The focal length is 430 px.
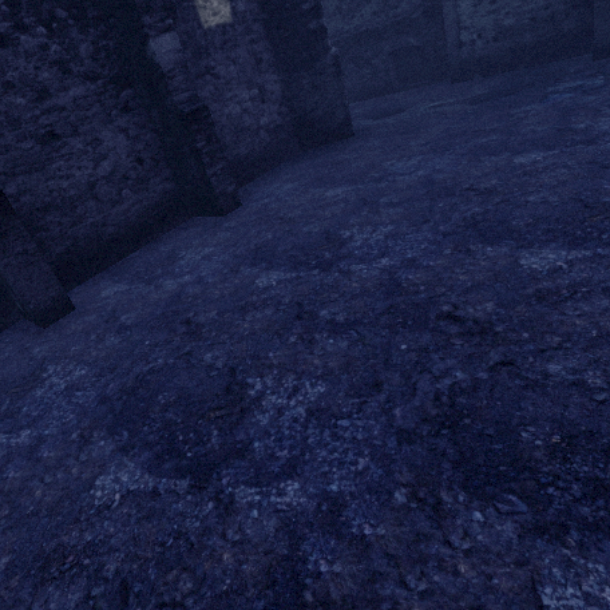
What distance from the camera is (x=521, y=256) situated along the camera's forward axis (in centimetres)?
486

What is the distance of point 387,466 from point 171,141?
8.29m

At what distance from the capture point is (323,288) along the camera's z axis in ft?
17.9

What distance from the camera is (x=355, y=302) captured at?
4976 millimetres

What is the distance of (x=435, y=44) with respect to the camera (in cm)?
1503

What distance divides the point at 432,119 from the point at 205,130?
6101 millimetres

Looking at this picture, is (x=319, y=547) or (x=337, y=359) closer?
(x=319, y=547)

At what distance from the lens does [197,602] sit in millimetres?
2630

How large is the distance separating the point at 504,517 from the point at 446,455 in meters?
0.51

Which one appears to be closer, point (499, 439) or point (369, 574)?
point (369, 574)

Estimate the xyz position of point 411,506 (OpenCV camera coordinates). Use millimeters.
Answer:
(658, 1270, 2816)

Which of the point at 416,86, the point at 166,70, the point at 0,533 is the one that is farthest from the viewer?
the point at 416,86

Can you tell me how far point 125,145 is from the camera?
28.3ft

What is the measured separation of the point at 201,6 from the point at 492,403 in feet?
34.6

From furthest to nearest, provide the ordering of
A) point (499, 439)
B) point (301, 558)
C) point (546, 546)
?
point (499, 439), point (301, 558), point (546, 546)

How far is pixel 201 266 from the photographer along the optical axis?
7.26 meters

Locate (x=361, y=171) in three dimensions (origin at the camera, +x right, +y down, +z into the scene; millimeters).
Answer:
(1180, -2868, 9233)

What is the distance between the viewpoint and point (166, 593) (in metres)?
2.72

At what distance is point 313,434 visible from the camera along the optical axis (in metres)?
3.51

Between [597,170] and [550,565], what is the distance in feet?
18.3

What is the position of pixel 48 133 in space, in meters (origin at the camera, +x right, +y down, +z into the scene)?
(-4.77, -3.19, 7.48)

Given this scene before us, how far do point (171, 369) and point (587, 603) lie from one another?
3.96 metres
